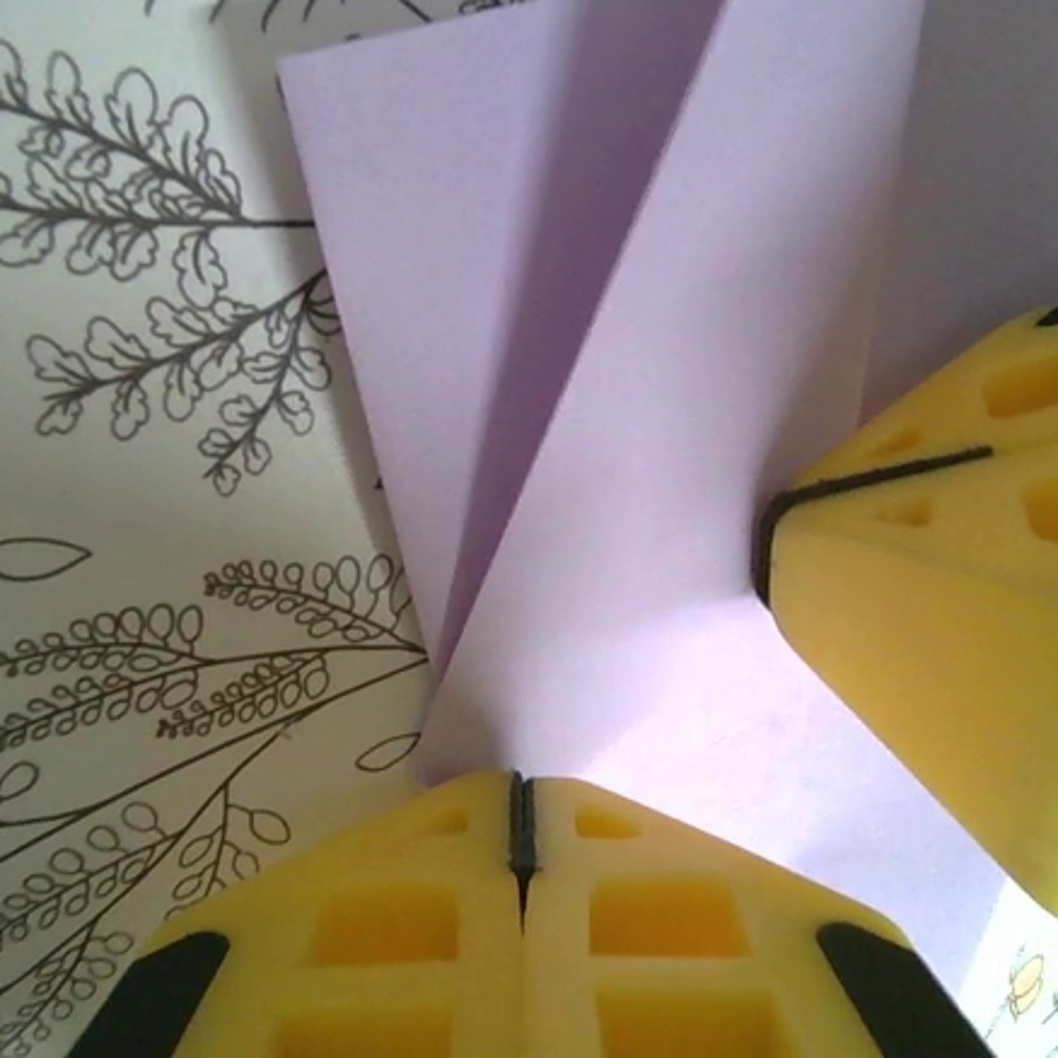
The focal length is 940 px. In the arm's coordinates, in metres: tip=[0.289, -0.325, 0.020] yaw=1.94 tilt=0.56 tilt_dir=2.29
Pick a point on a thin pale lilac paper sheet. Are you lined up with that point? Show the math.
Thin pale lilac paper sheet: pixel (621, 660)
Spot straight below the gripper: (499, 801)
Offset right in the image ≈ 0.013 m
Offset up in the image ≈ 0.014 m
Image right, in the arm's axes = (cos(yaw), sin(yaw)) = (cos(1.94), sin(1.94)) = (-0.361, 0.933)
Image up, in the arm's axes = (-sin(yaw), cos(yaw)) = (-0.933, -0.361)
Move = offset right × image right + offset up × image up = 0.013 × (-0.361, 0.933) + 0.014 × (-0.933, -0.361) = (-0.018, 0.007) m
New position = tip + move = (0.289, -0.325) + (-0.018, 0.007) = (0.271, -0.318) m
Distance to move = √((-0.018)² + 0.007²) = 0.019 m
Lined up (within 0.02 m)? 0.019 < 0.02, so yes
